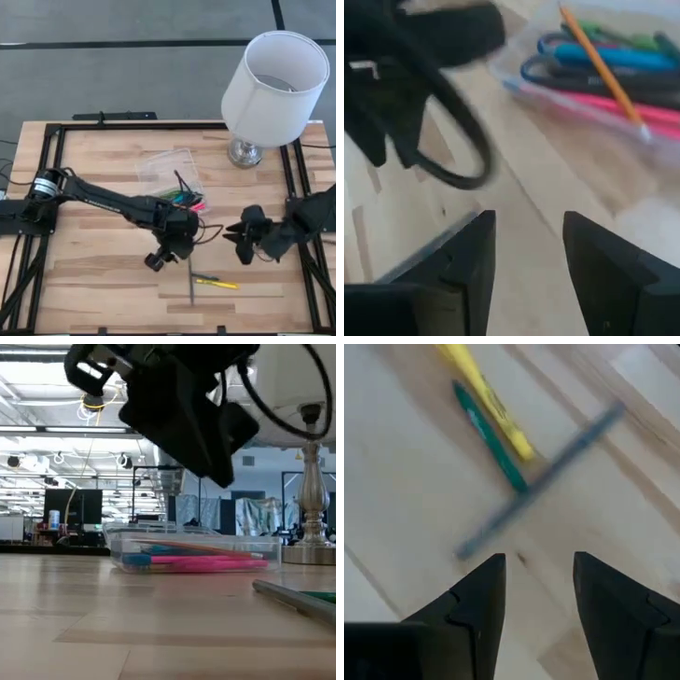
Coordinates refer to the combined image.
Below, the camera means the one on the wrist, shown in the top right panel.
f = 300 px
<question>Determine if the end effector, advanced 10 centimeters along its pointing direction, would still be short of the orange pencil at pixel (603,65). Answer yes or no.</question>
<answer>Yes</answer>
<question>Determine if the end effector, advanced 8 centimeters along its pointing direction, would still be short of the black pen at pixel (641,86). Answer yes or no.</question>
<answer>Yes</answer>
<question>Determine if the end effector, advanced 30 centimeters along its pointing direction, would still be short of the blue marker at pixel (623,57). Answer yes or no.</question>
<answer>No</answer>
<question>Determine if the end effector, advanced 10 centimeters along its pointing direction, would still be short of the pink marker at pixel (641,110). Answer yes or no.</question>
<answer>Yes</answer>
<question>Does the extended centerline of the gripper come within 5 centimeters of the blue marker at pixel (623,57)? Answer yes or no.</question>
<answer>No</answer>
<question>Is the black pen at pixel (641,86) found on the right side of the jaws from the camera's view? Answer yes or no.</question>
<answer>Yes</answer>
